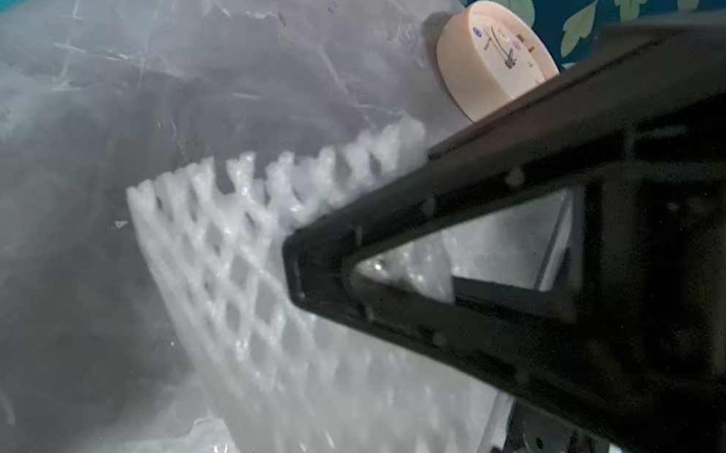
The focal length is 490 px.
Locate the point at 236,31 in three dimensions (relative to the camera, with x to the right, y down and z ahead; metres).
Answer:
(-0.091, -0.129, 0.329)

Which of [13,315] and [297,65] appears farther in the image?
[297,65]

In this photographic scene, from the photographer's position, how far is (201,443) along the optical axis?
0.215 m

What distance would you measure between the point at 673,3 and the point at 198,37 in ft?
1.660

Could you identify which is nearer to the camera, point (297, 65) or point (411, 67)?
point (297, 65)

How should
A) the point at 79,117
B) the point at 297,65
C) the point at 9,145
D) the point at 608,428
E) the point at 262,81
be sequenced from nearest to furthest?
the point at 608,428, the point at 9,145, the point at 79,117, the point at 262,81, the point at 297,65

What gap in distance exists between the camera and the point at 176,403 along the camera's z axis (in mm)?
214

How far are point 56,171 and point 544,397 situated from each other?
225 mm

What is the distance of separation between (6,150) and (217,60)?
145mm

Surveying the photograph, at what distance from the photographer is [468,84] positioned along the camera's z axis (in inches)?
18.15

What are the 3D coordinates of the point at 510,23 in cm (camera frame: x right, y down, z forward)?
(14.0, -19.0, 51.2)

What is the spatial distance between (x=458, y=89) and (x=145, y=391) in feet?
1.206

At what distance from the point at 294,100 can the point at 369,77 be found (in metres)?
0.089

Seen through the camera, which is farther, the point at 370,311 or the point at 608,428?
the point at 370,311

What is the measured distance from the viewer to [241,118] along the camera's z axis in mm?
303

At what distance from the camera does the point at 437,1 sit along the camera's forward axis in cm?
53.3

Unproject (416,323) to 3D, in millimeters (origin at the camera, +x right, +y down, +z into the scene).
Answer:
(10, 18, 103)

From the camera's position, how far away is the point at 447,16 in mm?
533

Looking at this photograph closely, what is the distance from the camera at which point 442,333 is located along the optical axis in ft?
0.328

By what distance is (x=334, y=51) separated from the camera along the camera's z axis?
39.1 cm

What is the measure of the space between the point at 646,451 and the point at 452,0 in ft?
1.787

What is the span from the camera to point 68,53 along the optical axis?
24.2cm

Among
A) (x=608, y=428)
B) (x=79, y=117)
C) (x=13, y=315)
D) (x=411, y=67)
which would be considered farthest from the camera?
(x=411, y=67)
